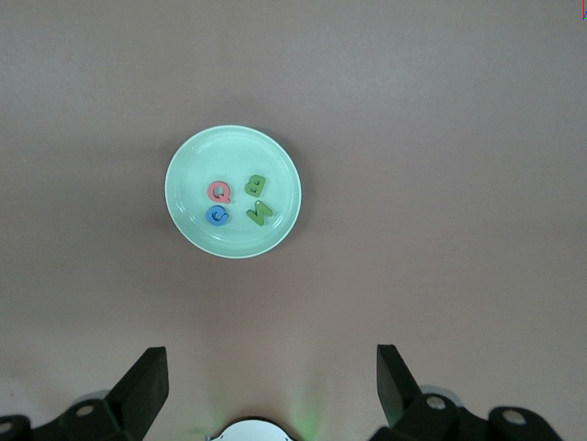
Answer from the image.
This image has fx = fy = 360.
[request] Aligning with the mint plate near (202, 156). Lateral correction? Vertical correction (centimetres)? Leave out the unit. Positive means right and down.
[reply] (-12.2, -11.3)
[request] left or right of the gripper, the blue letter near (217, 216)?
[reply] left
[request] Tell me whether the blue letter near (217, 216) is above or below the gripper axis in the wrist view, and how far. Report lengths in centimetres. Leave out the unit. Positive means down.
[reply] -2.4
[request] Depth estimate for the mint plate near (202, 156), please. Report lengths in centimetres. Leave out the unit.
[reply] 52.2
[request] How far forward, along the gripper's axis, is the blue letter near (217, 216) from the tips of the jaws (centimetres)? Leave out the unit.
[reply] 38.6
